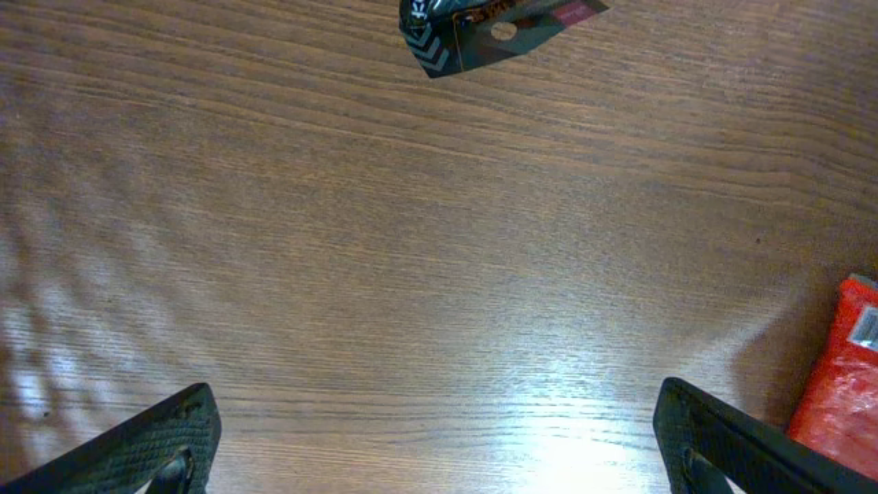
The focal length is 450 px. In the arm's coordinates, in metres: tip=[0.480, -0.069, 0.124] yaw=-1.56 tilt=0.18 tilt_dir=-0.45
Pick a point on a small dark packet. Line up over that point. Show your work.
Small dark packet: at (464, 34)
Going straight down, the gripper lands at: (417, 238)
Offset right in the image: about 0.018 m
Offset up in the image: about 0.089 m
Image right, in the arm's axes = (cos(yaw), sin(yaw)) = (cos(-1.56), sin(-1.56)) = (0.011, -1.000)
Image up, in the arm's axes = (-sin(yaw), cos(yaw)) = (1.000, 0.011)
Move = offset right * image right + offset up * image up = 0.018 * (0.011, -1.000) + 0.089 * (1.000, 0.011) = (0.089, -0.017) m
Target = tip + move = (0.480, -0.069) + (0.089, -0.017) = (0.569, -0.086) m
Length of the move = sqrt(0.089^2 + (-0.017)^2) = 0.091 m
Lined up before moving (within 0.02 m)? 0.091 >= 0.02, so no
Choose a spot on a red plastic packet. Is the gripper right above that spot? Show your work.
Red plastic packet: at (833, 426)
Going straight down, the gripper lands at: (417, 238)
Offset right in the image: about 0.251 m
Offset up in the image: about -0.118 m
Image right, in the arm's axes = (cos(yaw), sin(yaw)) = (cos(-1.56), sin(-1.56)) = (0.011, -1.000)
Image up, in the arm's axes = (-sin(yaw), cos(yaw)) = (1.000, 0.011)
Move = offset right * image right + offset up * image up = 0.251 * (0.011, -1.000) + (-0.118) * (1.000, 0.011) = (-0.115, -0.252) m
Target = tip + move = (0.480, -0.069) + (-0.115, -0.252) = (0.365, -0.321) m
Length of the move = sqrt((-0.115)^2 + (-0.252)^2) = 0.277 m
Lined up (within 0.02 m)? 0.277 >= 0.02, so no
